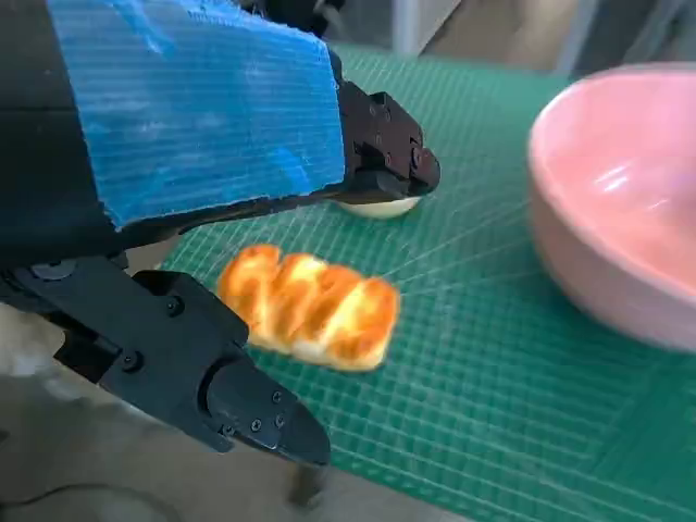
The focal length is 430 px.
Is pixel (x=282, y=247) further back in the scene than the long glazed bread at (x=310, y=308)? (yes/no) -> yes
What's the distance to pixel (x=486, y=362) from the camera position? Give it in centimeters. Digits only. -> 26.2
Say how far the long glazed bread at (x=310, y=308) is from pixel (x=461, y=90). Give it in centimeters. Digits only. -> 31.9
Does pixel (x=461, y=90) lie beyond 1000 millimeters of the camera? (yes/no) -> no
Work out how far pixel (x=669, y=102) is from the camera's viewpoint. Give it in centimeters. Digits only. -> 28.1
